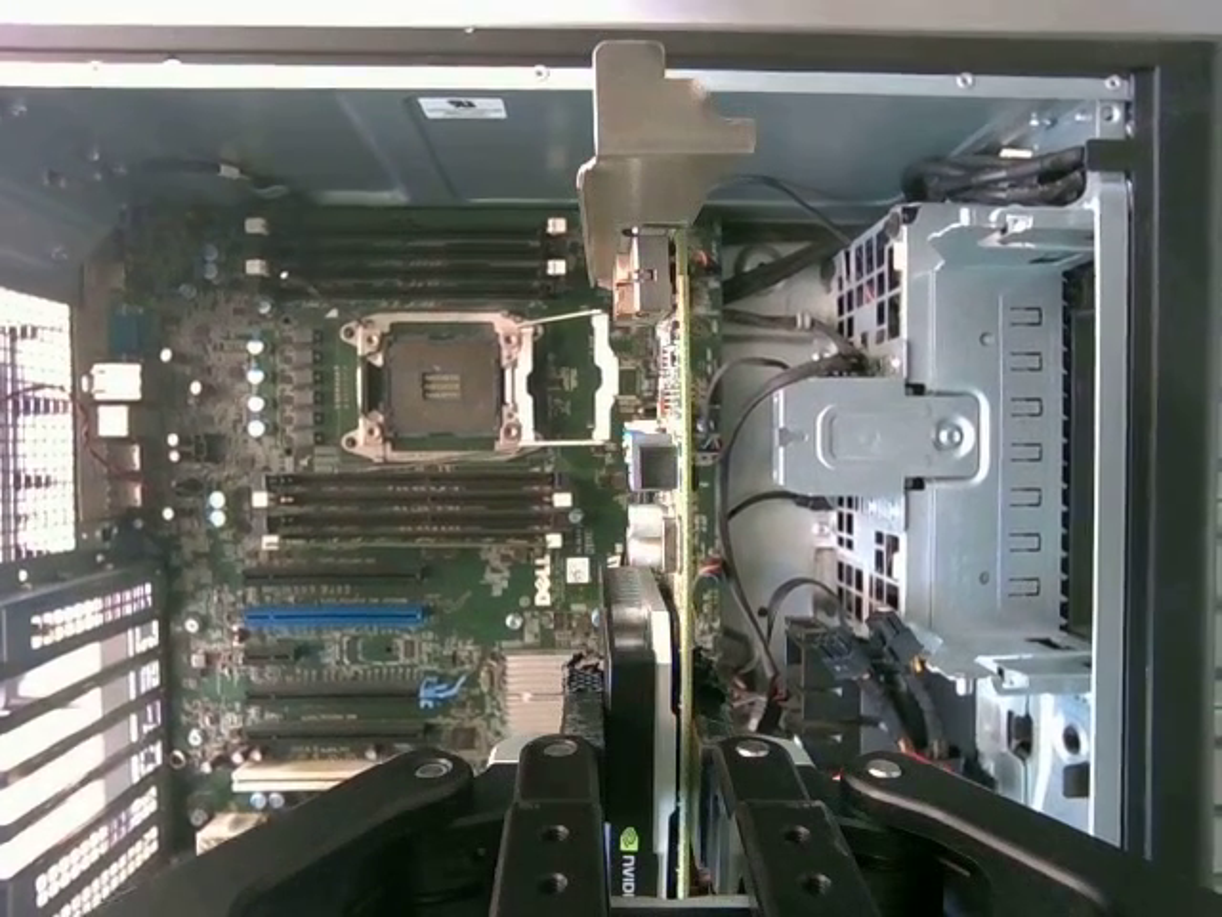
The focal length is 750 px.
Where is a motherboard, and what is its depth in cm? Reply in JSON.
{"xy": [409, 434], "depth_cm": 38.3}
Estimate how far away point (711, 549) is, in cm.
39.2
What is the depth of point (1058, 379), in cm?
31.2
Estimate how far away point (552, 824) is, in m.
0.09
